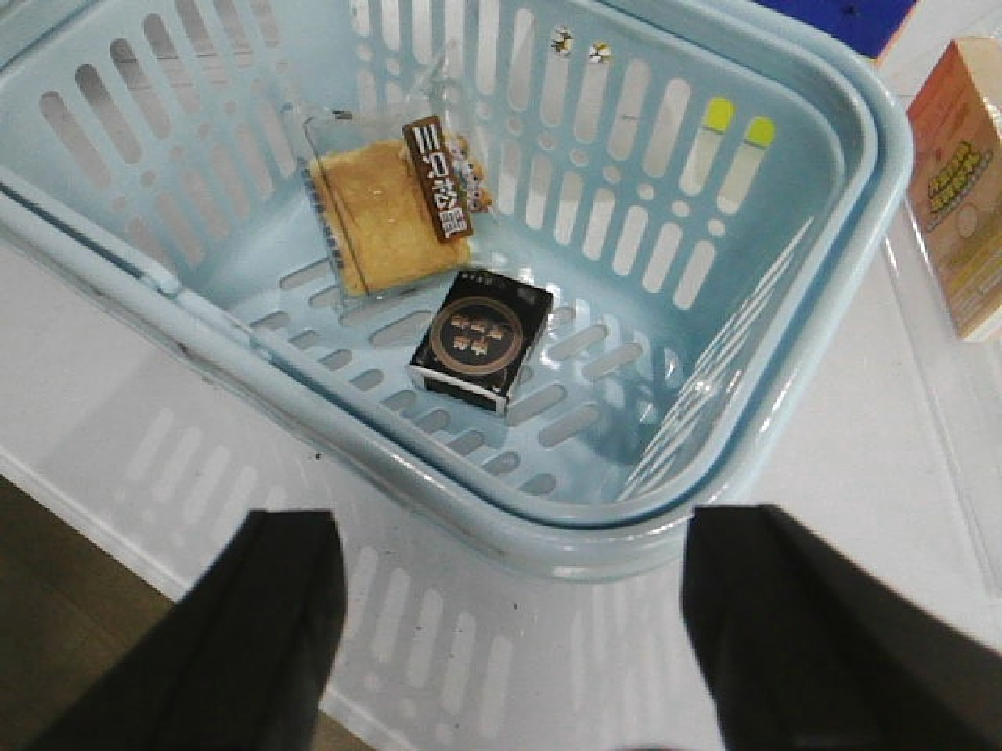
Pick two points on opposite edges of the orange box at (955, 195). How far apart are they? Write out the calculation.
True span ≈ 16.1 cm
Opposite edges: (955, 41), (955, 321)
Span in pixels = 321 - 41 = 280 px
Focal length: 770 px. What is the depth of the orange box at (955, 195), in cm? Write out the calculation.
Depth = focal length * true span / span in pixels = 770 * 16.1 / 280 = 44.3 cm
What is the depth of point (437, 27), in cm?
37.6
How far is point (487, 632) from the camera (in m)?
0.365
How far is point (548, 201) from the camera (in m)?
0.420
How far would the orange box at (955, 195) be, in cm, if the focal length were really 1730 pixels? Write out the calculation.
Depth = focal length * true span / span in pixels = 1730 * 16.1 / 280 = 99.5 cm
